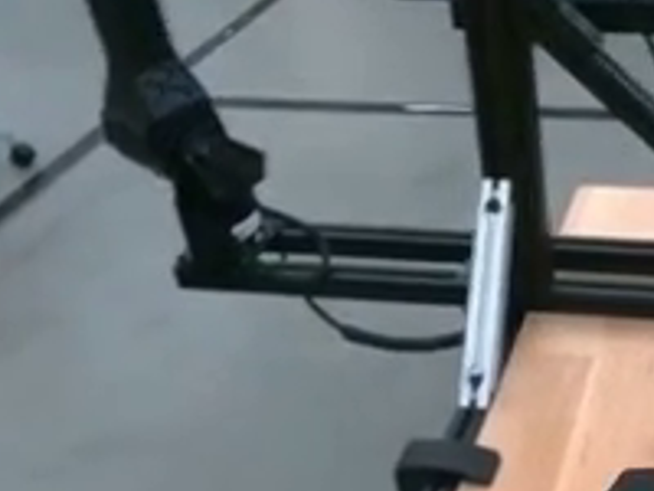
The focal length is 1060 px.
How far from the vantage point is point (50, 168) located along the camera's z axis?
3.255 m

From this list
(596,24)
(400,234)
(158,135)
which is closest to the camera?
(158,135)

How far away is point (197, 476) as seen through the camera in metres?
1.970

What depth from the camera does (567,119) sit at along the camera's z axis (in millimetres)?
2839

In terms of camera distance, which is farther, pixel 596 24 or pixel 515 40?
pixel 596 24

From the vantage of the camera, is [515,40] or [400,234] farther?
[400,234]

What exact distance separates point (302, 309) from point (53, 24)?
235.7 centimetres

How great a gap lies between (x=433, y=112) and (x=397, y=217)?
59.3cm

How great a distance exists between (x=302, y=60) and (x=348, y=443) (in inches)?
77.17

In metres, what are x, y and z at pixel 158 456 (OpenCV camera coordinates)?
(-0.298, 0.391, 2.042)

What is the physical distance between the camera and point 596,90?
64.8 cm

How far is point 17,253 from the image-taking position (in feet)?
9.337

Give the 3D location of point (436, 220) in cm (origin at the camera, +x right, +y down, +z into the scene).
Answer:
(27.4, -6.0, 261.4)

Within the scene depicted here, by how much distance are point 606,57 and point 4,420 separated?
1.848m

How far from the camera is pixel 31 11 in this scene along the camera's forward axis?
4.518 m

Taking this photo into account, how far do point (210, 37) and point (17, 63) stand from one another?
655 mm

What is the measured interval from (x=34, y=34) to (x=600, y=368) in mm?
3883

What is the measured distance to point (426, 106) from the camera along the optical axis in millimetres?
3187

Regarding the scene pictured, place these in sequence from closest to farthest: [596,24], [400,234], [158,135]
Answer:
[158,135] < [400,234] < [596,24]

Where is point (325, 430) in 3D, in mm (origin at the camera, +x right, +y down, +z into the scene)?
(3, 343, 1999)

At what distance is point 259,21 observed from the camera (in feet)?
13.336

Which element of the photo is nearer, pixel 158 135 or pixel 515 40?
pixel 515 40

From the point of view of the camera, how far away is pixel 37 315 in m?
2.577
